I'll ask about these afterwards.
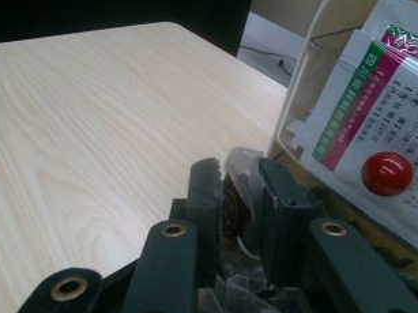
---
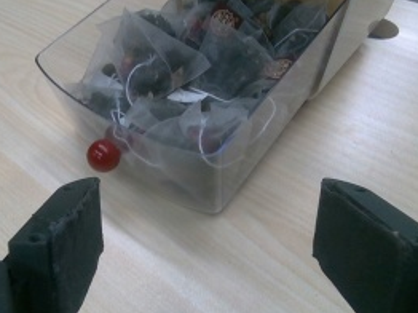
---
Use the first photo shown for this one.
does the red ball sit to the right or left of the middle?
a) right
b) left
a

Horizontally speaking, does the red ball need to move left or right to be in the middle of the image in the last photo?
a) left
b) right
b

